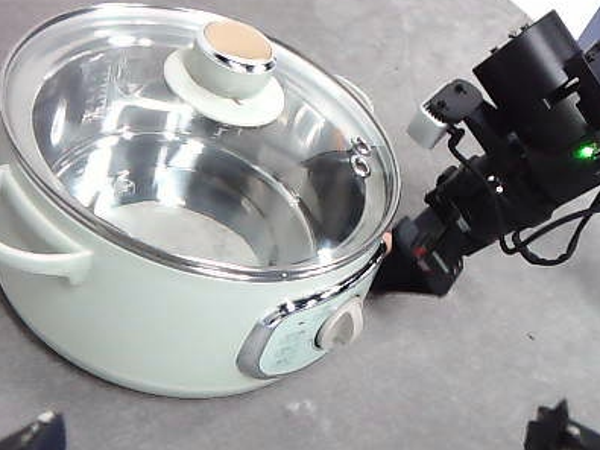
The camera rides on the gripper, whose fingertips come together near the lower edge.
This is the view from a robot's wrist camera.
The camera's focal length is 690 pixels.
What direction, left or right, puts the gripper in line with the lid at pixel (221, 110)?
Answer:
left
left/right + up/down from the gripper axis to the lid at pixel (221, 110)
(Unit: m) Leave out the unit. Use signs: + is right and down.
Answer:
-0.043, -0.034
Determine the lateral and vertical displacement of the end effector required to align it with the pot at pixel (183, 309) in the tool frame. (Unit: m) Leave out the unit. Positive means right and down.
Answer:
-0.061, 0.061
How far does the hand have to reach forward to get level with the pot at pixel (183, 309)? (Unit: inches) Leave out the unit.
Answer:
8.6
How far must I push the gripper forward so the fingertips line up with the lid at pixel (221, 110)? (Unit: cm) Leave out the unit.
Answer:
26.9
